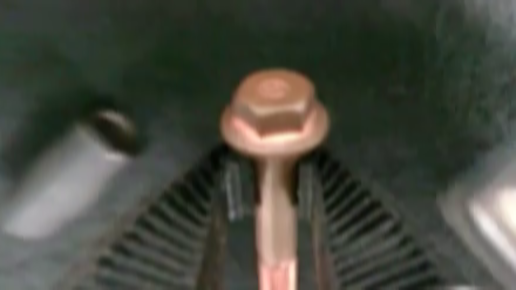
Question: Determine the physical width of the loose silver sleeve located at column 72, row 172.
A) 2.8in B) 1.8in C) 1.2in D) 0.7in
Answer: D) 0.7in

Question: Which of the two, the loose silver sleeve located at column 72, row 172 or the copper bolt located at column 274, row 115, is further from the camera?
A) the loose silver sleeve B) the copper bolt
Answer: A) the loose silver sleeve

